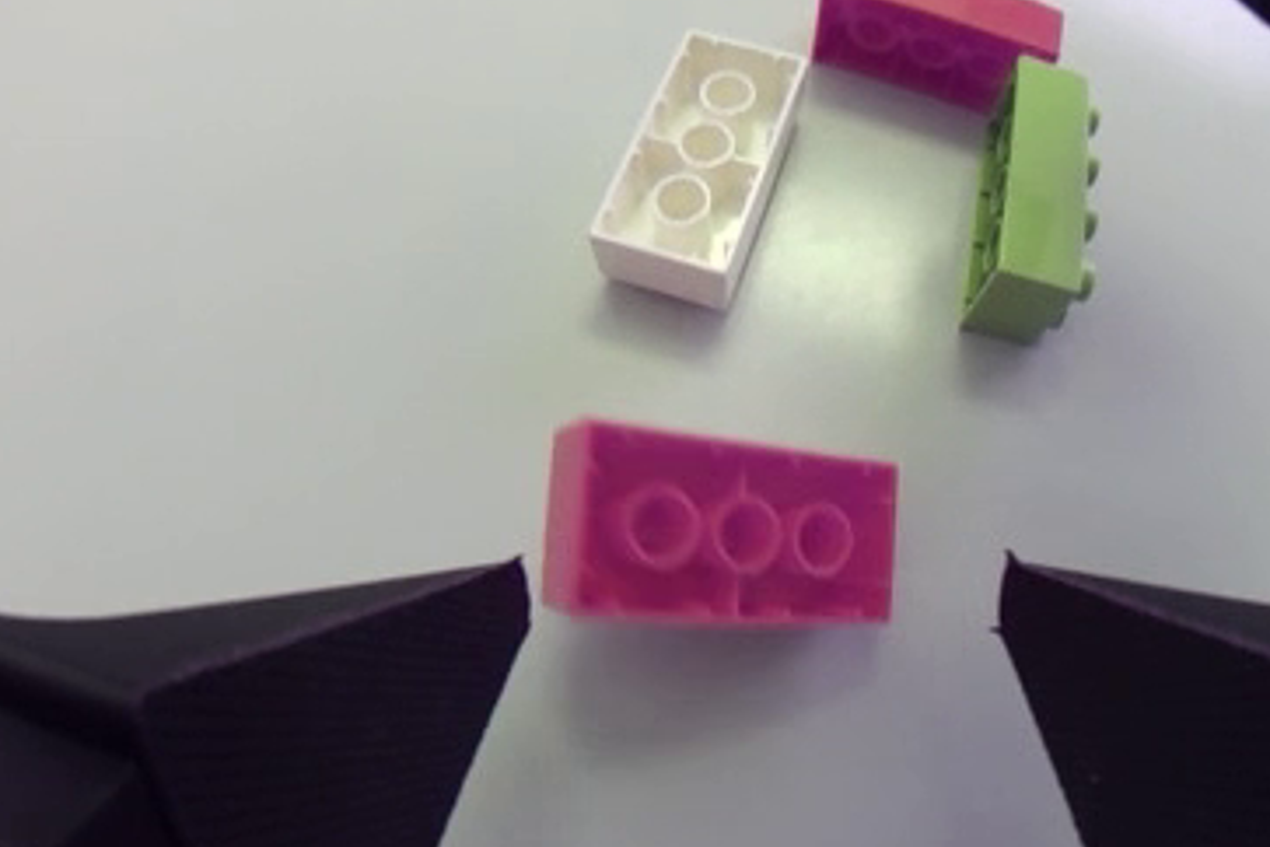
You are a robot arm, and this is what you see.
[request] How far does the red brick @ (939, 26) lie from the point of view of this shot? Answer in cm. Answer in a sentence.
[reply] The estimated depth of the red brick @ (939, 26) from the camera is 18.5 cm.
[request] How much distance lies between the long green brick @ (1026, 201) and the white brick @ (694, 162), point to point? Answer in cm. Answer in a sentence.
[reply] The direct distance between the long green brick @ (1026, 201) and the white brick @ (694, 162) works out to 7.4 cm.
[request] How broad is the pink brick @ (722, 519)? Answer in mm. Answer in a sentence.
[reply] Side to side, the width of the pink brick @ (722, 519) is about 31 mm.
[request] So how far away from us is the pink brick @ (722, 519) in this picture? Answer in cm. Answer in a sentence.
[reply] The pink brick @ (722, 519) lies at roughly 13.4 cm from the camera.
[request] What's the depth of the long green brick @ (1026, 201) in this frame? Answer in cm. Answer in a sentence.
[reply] The range from the camera to the long green brick @ (1026, 201) is 16.3 cm.
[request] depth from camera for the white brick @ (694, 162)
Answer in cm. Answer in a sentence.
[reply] The estimated depth of the white brick @ (694, 162) from the camera is 17.5 cm.
